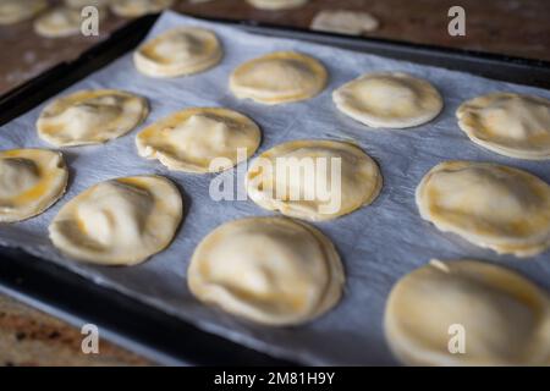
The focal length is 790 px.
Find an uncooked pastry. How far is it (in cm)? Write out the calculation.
Pixel: (268, 270)
Opposite edges: (190, 264), (344, 277)
Apparent span = √((344 − 190)² + (277 − 264)²) = 155 px
Physical span ≈ 8.3 cm
Depth = focal length × physical span ÷ apparent span = 790 × 8.3 ÷ 155 = 42.3 cm
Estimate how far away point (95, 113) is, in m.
0.545
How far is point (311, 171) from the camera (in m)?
0.480
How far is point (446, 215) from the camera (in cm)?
45.1
